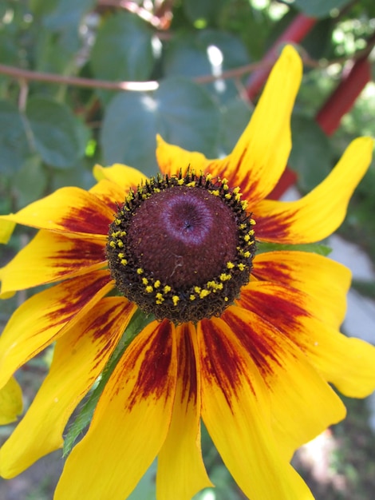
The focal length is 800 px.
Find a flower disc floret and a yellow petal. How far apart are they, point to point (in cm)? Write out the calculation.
Flower disc floret: pixel (182, 246), depth ~ 11.7 cm
Yellow petal: pixel (242, 418), depth ~ 11.8 cm
Difference in the image plane ~ 2.7 cm
Depth difference = 11.8 - 11.7 = 0.1 cm
Distance = sqrt(difference in the image plane**2 + depth difference**2) = sqrt(2.7**2 + 0.1**2) = 2.7 cm
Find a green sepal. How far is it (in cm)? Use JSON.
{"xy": [102, 381], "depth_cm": 12.0}
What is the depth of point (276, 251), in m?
0.13
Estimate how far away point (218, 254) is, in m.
0.12
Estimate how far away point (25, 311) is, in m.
0.12
